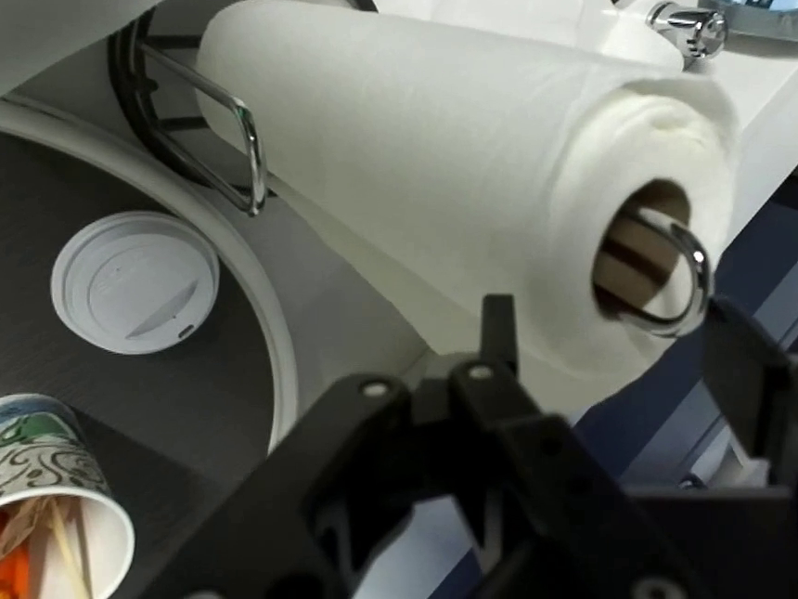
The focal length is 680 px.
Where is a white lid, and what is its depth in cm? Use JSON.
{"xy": [135, 270], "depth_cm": 40.1}
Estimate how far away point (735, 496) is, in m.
0.096
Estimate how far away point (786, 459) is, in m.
0.115
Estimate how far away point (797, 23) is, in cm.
58.2
